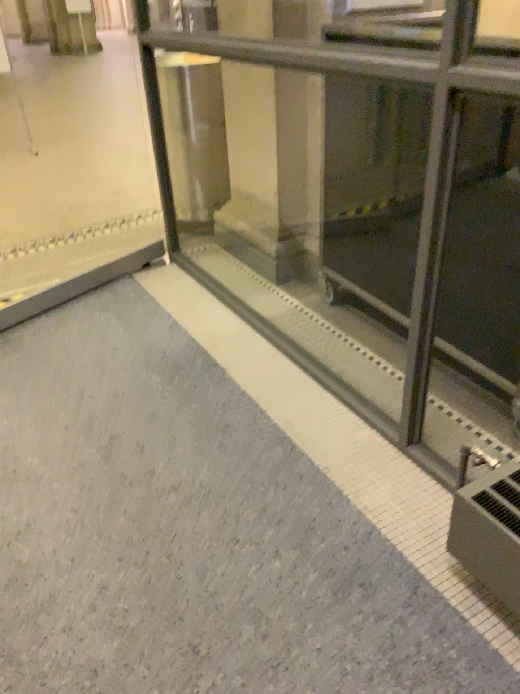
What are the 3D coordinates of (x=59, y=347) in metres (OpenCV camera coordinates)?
(-0.87, 0.03, 2.50)

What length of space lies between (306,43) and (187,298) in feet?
4.05

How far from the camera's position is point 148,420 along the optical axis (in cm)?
204

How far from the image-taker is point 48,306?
111 inches

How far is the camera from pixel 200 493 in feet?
5.71

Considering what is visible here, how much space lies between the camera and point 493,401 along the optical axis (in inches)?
80.1

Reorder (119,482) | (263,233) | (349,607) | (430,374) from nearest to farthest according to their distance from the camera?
1. (349,607)
2. (119,482)
3. (430,374)
4. (263,233)

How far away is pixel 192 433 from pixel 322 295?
1.13 metres

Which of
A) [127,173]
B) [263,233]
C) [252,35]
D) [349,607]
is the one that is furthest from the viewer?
[127,173]

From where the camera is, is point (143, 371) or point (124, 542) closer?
point (124, 542)

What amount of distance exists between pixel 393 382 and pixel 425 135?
87cm

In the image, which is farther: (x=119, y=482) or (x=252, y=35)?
(x=252, y=35)

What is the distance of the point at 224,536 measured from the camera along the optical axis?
1602 millimetres

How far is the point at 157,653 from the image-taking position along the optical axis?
133 centimetres

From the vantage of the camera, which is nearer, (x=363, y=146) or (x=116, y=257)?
(x=363, y=146)

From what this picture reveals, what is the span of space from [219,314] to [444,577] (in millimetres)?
1538

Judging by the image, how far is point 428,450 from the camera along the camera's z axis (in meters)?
1.84

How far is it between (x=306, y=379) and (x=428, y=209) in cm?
92

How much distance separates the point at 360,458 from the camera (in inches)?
72.6

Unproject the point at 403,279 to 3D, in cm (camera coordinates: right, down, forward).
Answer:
(46, -19, 184)

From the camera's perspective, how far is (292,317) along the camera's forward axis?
260 centimetres

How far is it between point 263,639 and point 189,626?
181 mm

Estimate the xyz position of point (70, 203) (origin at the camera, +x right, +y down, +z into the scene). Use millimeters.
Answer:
(-1360, -982, 4141)
